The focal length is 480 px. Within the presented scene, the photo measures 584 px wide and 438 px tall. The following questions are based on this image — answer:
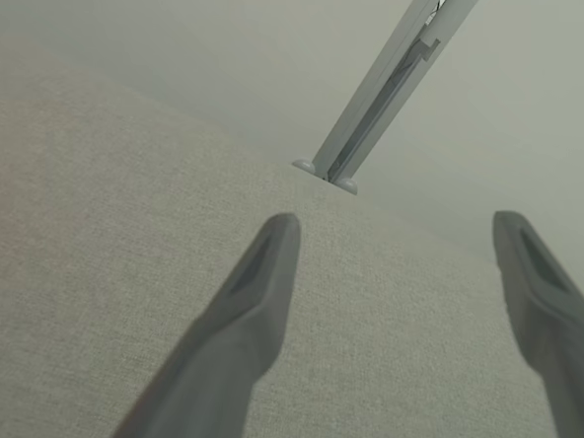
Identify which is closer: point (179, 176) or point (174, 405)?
point (174, 405)

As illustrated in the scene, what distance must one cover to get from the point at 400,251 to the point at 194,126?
206 mm

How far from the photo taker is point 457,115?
695 mm

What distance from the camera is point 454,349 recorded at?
345 millimetres

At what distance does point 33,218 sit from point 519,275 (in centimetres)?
25.5

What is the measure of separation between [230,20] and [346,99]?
185mm

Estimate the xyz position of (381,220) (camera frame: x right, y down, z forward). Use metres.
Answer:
(0.087, 0.002, 0.462)

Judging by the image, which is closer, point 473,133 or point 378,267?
point 378,267

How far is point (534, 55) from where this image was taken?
62.8 cm

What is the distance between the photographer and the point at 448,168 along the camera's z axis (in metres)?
0.743

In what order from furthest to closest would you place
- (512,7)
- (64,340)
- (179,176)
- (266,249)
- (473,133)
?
(473,133)
(512,7)
(179,176)
(64,340)
(266,249)

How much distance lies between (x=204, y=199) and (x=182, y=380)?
28.2 centimetres

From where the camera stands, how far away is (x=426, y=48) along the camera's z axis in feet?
2.128

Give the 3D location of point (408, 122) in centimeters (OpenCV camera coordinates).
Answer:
(17.6, -14.6, 71.2)

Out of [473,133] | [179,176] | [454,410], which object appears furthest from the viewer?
[473,133]

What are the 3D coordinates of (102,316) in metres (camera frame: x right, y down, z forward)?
(-0.084, 0.044, 0.249)

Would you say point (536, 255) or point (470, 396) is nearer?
point (536, 255)

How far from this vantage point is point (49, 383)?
0.714 feet

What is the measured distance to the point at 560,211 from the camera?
0.756 meters

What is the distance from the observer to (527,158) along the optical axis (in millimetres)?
713

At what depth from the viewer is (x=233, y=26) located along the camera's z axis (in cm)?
65.4

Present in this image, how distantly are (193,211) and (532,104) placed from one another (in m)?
0.561

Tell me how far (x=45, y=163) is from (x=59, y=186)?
0.021m
